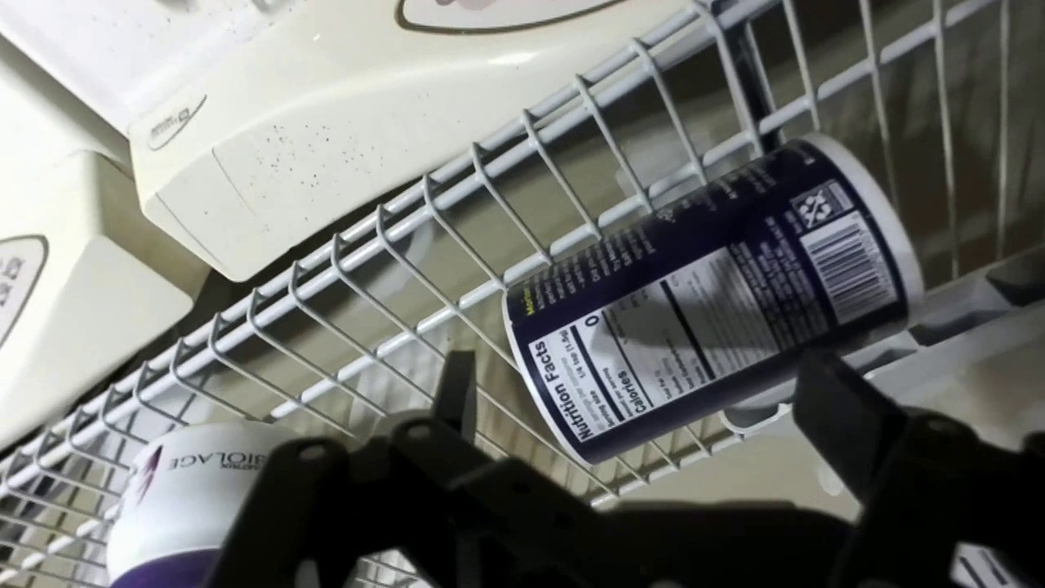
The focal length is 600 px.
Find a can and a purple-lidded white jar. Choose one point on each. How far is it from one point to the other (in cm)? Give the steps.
Can: pixel (665, 323), depth ≈ 21.1 cm
Purple-lidded white jar: pixel (197, 466), depth ≈ 27.9 cm
Difference across the image ≈ 21.4 cm
Depth difference = 27.9 - 21.1 = 6.8 cm
Total distance = √(difference across the image² + depth difference²) = √(21.4² + 6.8²) = 22.5 cm
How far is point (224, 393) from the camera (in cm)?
29.7
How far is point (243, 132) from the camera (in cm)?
44.8
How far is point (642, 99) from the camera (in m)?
0.23
